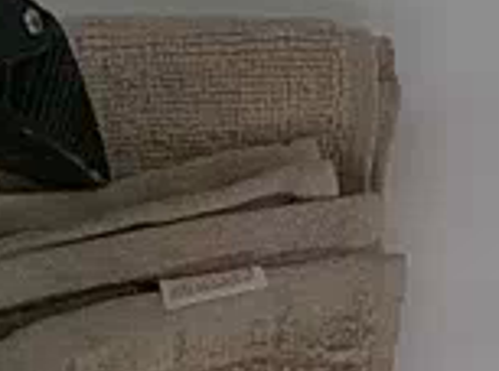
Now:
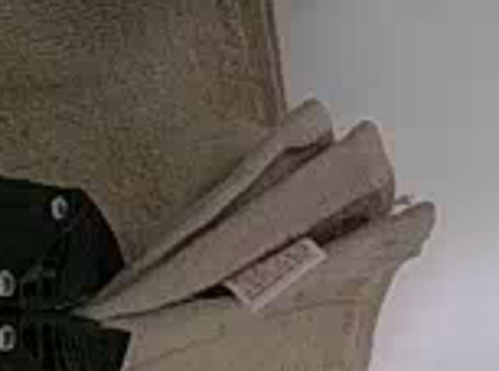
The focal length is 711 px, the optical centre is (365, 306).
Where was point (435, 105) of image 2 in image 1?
out of view
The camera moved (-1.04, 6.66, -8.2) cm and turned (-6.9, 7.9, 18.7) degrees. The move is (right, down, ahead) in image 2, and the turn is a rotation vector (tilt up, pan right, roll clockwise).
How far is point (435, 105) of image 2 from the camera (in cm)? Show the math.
Match in image 1: out of view, so can't triangulate
Estimated depth: about 36.1 cm
